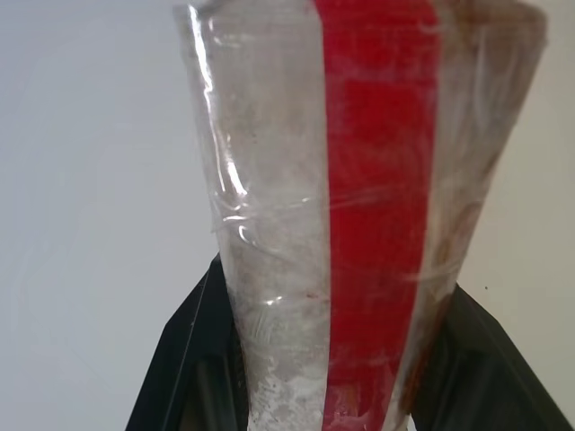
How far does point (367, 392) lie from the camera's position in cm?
6.8

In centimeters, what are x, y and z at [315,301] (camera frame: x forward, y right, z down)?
(6.4, 0.5, 1.5)

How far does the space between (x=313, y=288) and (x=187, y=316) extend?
0.97 inches

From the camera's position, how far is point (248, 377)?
0.069 metres

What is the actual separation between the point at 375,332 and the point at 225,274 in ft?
0.102

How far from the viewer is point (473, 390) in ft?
0.206

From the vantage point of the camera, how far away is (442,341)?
65mm

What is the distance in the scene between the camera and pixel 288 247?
64 mm

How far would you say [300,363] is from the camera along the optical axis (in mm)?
67

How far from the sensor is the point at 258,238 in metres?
0.065

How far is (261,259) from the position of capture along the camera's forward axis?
65 millimetres

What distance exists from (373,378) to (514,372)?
0.080ft

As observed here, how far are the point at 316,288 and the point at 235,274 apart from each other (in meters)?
0.016

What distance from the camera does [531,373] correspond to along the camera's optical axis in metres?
0.062

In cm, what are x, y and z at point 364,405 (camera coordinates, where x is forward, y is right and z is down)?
(6.8, 1.5, 3.7)

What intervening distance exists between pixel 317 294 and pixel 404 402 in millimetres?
29

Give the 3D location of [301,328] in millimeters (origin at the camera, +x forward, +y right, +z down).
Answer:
(65, 2, 20)

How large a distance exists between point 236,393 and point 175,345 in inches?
0.59
